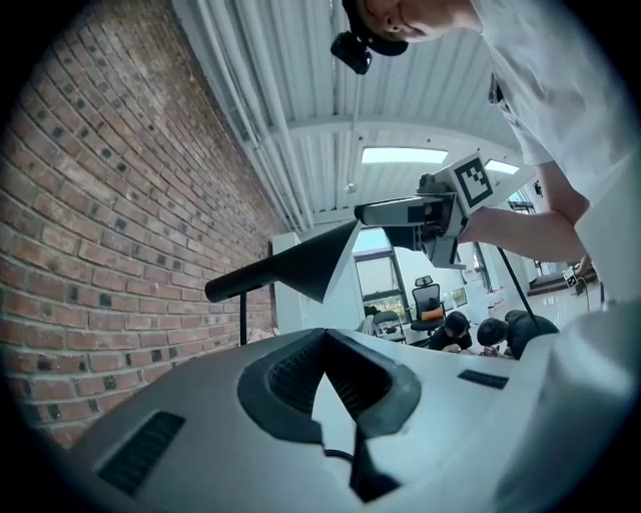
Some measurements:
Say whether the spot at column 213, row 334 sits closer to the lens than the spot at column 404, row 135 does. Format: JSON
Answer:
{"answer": true}
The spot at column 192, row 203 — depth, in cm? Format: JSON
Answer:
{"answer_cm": 61.5}
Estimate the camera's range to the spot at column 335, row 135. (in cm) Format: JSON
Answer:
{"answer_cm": 160.6}
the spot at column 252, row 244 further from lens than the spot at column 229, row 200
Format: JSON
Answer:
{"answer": true}
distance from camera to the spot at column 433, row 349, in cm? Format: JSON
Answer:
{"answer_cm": 108.5}
